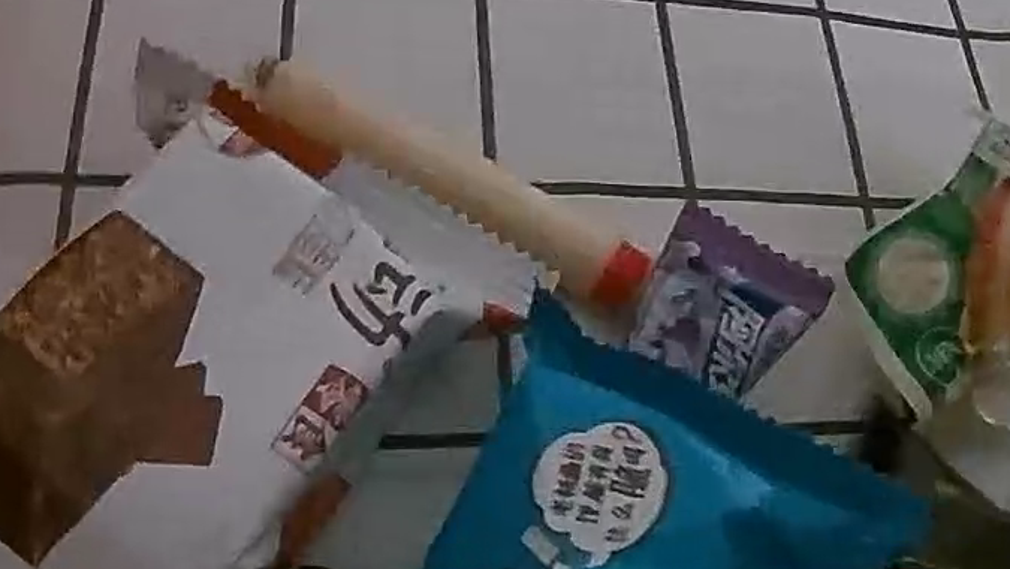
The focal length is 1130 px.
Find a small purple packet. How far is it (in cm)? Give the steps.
Position in the image: (727, 304)
Opposite edges: (652, 271), (793, 341)
Size in pixels = sqrt((793 - 652)^2 + (341 - 271)^2) = 157 px
True size ≈ 2.6 cm
Distance from the camera = focal length * true size / size in pixels = 1130 * 2.6 / 157 = 18.7 cm
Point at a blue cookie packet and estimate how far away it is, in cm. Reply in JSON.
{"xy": [636, 527], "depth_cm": 13.7}
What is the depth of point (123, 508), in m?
0.13
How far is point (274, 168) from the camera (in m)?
0.16
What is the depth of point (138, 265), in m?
0.14
